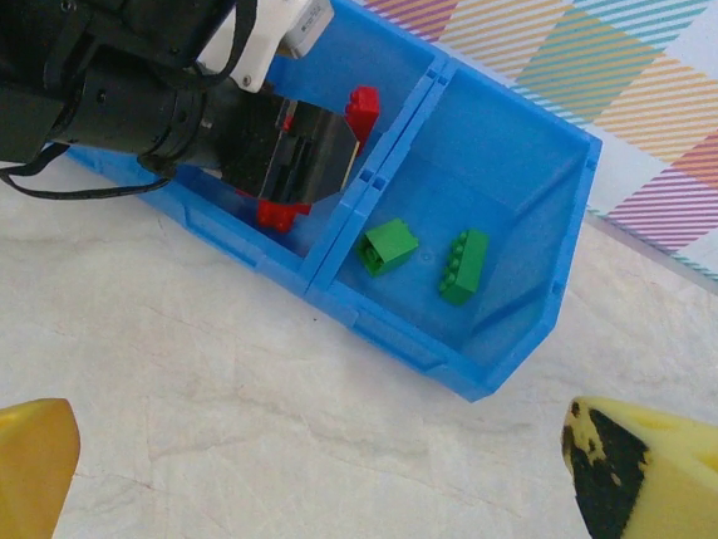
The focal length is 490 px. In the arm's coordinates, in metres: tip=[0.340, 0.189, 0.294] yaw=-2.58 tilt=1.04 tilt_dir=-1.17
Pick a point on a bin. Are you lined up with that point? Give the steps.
Bin: at (507, 337)
Where the gripper would land if lowered straight down: (213, 513)
Gap right in the image ≈ 0.191 m
Gap up in the image ≈ 0.108 m
Image right, in the arm's axes = (cos(yaw), sin(yaw)) = (cos(-2.58), sin(-2.58)) = (-0.846, -0.533)
Image up, in the arm's axes = (-sin(yaw), cos(yaw)) = (0.533, -0.846)
Move = gap right × image right + gap up × image up = 0.191 × (-0.846, -0.533) + 0.108 × (0.533, -0.846) = (-0.104, -0.193) m
Goal = tip + move = (0.340, 0.189) + (-0.104, -0.193) = (0.236, -0.004) m
Distance to move = √((-0.104)² + (-0.193)²) = 0.219 m
Lined up (within 0.02 m)? 0.219 ≥ 0.02, so no
